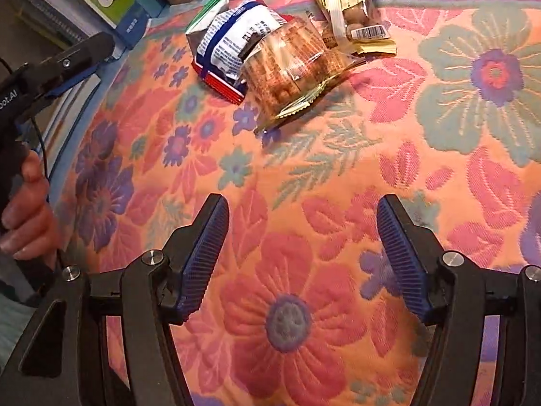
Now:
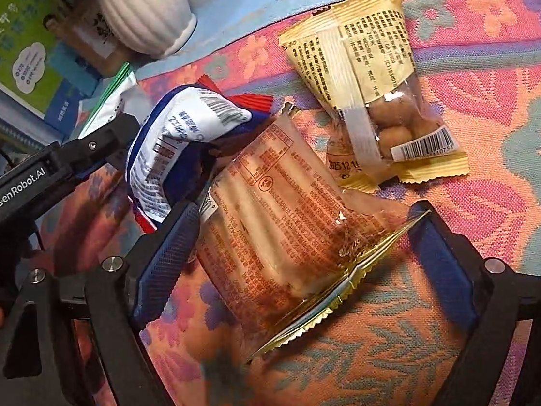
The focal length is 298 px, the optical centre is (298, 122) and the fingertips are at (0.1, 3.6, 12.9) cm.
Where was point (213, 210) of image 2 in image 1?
[258, 50]
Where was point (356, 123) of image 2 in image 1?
[336, 19]
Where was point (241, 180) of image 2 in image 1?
[276, 37]
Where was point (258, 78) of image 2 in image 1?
[293, 3]
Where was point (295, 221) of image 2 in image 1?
[300, 52]
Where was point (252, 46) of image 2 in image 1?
out of view
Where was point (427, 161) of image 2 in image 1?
[371, 42]
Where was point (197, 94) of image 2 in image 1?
[257, 7]
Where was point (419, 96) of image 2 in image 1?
[370, 10]
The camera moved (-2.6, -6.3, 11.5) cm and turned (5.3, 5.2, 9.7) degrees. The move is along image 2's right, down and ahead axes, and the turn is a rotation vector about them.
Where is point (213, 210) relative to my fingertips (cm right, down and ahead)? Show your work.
Match in image 1: (258, 50)
Lens distortion: small
With the camera's turn undone = (258, 50) rotated by (-5.3, -5.2, -9.7) degrees = (222, 87)
Disparity in y = 87 - 210 = -123 px
Pixels from centre = 87 - 122 = -35 px
Depth = (focal length × move down - pixels from centre × move ahead) / disparity = (298 × (-6.3) - (-35) × 11.5) / (-123) = (-1877.4 - (-402.5)) / (-123) = -1474.9 / (-123) = 12.0 cm
Right of the camera ≈ -3.6 cm
Down from the camera ≈ 3.8 cm
From the fingertips = (right, down, depth) - fingertips = (-3.6, 3.8, 12.0) - (0.1, 3.6, 12.9) = (-3.7, 0.2, -0.9) cm
Between the fingers? maybe
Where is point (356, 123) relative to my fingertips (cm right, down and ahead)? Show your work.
Match in image 1: (336, 19)
Lens distortion: too large to triangulate
Depth ≈ 11.3 cm
Right of the camera = (x - centre x) × depth / focal length = (356 - 298) × 11.3 / 298 = 2.2 cm
Down from the camera = (y - centre y) × depth / focal length = (123 - 122) × 11.3 / 298 = 0.0 cm
From the fingertips = (right, down, depth) - fingertips = (2.2, 0.0, 11.3) - (0.1, 3.6, 12.9) = (2.1, -3.6, -1.6) cm
Between the fingers? no
